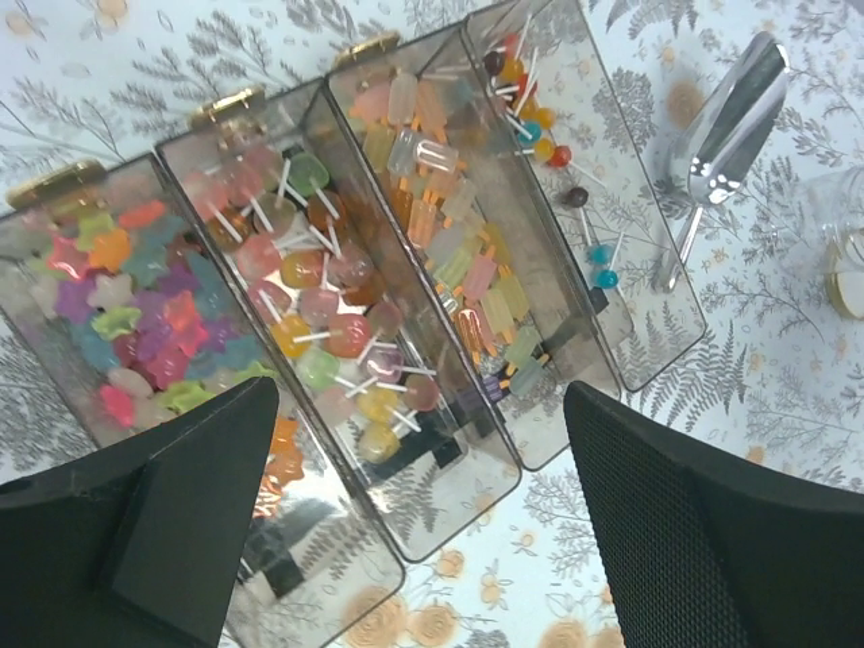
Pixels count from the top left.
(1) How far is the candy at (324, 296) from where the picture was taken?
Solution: Approx. 293 millimeters.
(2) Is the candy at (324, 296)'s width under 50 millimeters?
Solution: Yep.
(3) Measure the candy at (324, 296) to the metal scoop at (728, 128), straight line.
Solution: Approx. 299 millimeters.
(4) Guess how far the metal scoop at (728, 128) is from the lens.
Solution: Approx. 361 millimeters.
